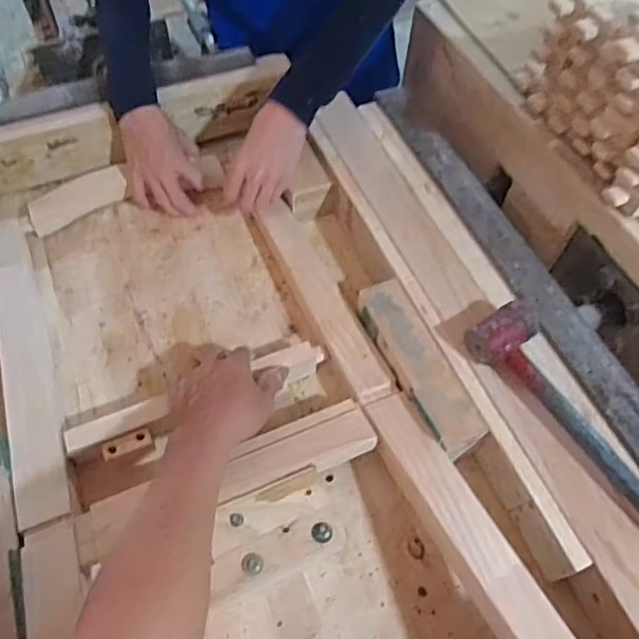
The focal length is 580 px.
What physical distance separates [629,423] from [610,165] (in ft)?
0.938

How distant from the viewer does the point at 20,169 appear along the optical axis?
80.2cm

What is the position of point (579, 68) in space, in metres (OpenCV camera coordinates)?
(0.292, -0.281, 0.647)

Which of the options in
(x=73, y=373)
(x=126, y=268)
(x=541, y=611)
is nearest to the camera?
(x=541, y=611)

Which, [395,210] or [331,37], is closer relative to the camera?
[395,210]

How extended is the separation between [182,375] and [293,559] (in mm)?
219

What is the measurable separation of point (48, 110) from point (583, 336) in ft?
2.458

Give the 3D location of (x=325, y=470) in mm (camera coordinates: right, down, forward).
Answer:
(6, 157, 600)

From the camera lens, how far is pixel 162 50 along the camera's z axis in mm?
901

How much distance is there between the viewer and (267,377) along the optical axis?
0.620 m

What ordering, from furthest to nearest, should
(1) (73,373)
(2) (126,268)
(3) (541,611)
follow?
(2) (126,268), (1) (73,373), (3) (541,611)

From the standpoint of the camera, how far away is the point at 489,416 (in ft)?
1.942

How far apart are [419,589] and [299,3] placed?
793mm

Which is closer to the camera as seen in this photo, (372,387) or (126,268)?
(372,387)

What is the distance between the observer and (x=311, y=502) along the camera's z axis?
0.550 meters

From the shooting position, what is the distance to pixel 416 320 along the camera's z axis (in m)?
0.659

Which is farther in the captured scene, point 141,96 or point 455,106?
point 455,106

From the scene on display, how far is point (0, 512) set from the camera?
0.527 m

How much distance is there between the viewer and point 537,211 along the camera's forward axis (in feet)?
2.535

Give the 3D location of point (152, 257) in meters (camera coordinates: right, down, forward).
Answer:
(-0.228, -0.084, 0.786)

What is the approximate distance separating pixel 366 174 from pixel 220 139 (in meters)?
0.266

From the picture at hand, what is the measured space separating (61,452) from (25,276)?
0.262 meters

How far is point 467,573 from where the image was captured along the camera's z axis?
1.623ft
